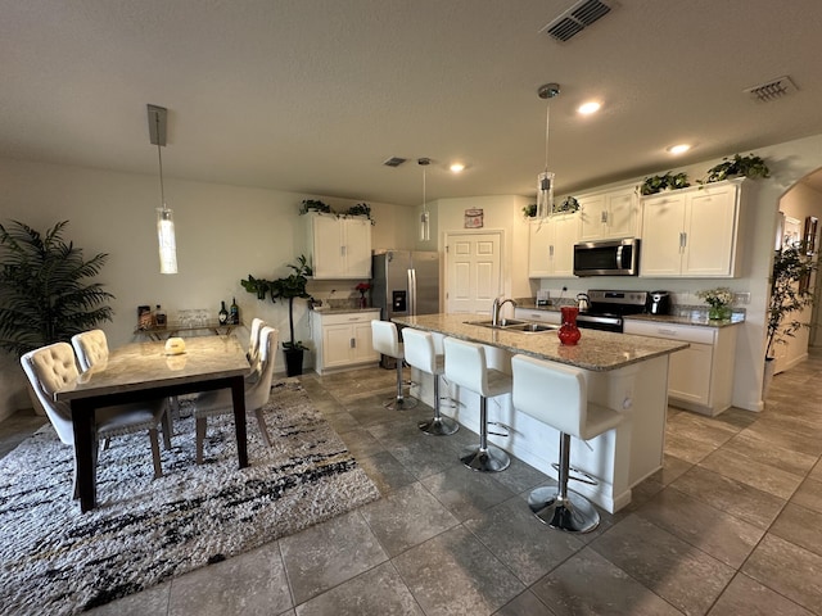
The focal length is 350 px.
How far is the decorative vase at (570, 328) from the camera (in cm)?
229.9
